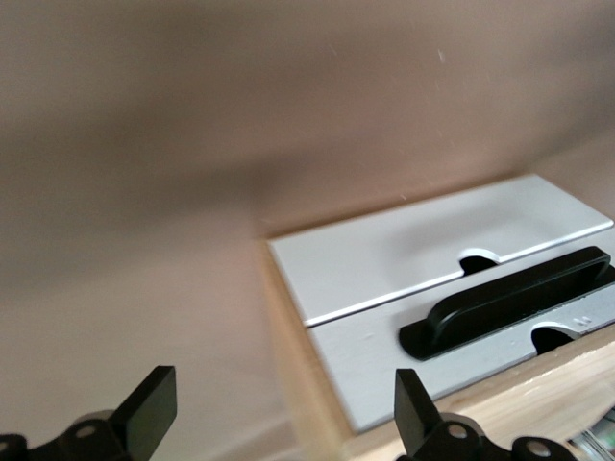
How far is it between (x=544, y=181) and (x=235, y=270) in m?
0.36

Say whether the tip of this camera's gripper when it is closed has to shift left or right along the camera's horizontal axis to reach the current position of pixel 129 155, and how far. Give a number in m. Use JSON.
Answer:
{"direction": "left", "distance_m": 0.121}

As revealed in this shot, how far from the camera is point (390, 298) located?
291 millimetres

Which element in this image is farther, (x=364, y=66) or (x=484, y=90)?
(x=484, y=90)

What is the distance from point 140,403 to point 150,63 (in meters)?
0.21

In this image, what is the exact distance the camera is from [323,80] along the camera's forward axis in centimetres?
28.9

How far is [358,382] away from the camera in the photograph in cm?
24.0

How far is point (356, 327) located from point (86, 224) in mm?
220

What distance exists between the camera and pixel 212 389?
473 mm

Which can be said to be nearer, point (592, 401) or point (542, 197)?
point (592, 401)

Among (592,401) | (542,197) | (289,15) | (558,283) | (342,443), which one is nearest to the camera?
(342,443)

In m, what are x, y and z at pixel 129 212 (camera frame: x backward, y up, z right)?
(-0.293, 0.017, -0.143)

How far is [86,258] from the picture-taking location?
302mm

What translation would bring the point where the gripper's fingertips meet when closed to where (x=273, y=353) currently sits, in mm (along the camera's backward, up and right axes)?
(-307, -89, -37)

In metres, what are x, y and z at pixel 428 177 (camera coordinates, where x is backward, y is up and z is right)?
(-0.393, 0.061, 0.124)

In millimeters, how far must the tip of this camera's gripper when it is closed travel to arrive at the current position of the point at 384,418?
95

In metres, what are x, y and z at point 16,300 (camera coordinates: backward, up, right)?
(-0.301, -0.053, -0.239)

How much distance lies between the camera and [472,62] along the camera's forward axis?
0.33m

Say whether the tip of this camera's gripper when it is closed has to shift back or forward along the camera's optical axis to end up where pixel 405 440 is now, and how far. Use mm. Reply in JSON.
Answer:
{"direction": "back", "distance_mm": 33}

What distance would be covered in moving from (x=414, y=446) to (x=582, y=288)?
258 millimetres

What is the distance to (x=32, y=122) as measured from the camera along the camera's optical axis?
0.23 metres

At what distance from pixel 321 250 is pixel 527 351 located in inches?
6.95

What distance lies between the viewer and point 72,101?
0.23 meters

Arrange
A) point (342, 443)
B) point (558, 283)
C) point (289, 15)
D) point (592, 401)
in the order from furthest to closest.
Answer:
1. point (592, 401)
2. point (558, 283)
3. point (289, 15)
4. point (342, 443)

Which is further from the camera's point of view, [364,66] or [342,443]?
[364,66]

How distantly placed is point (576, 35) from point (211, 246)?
402mm

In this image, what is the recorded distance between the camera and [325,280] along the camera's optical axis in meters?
0.31
